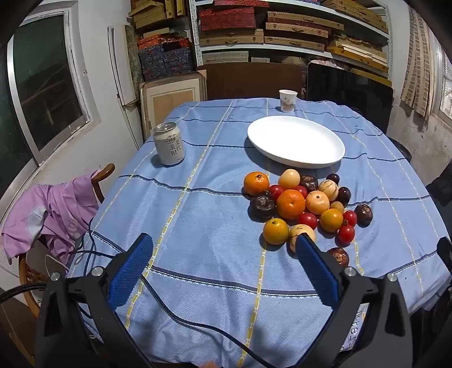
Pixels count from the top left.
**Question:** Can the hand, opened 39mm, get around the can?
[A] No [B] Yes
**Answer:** A

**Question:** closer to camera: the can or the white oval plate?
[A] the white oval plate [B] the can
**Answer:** B

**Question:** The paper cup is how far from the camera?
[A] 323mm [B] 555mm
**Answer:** B

